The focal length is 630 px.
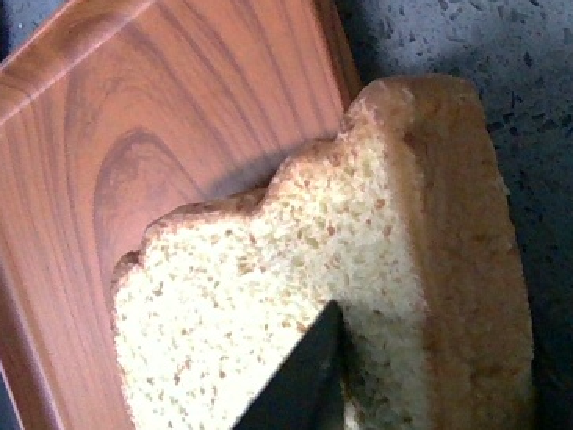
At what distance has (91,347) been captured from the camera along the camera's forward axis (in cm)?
24.3

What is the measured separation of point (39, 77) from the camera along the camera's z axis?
8.37 inches

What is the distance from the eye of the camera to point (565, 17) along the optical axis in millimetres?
96

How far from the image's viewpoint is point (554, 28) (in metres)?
0.098

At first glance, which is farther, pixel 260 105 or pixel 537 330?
pixel 260 105

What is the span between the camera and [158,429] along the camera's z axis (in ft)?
0.515

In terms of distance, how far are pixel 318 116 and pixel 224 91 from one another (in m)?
0.031

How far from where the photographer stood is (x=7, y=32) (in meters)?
0.233

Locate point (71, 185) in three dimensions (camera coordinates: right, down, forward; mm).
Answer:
(-72, -10, 222)

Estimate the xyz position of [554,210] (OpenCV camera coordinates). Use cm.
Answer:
(4.8, -0.1, 10.6)

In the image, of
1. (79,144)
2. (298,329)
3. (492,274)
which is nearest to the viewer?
(492,274)

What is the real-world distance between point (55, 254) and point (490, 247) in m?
0.198

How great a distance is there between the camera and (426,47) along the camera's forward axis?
116mm

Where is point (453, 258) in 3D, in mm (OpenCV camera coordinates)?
(21, 6, 78)

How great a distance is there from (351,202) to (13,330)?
23.3 centimetres

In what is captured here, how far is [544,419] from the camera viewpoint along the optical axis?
0.083 m

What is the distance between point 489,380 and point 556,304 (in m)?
0.040

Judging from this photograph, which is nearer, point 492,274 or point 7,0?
point 492,274

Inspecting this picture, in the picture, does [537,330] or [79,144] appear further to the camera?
[79,144]

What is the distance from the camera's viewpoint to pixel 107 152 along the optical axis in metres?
0.201

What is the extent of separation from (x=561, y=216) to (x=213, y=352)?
72 millimetres

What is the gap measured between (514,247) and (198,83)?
0.103 metres

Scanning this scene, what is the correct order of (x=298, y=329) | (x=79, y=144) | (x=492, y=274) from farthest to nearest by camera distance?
1. (x=79, y=144)
2. (x=298, y=329)
3. (x=492, y=274)
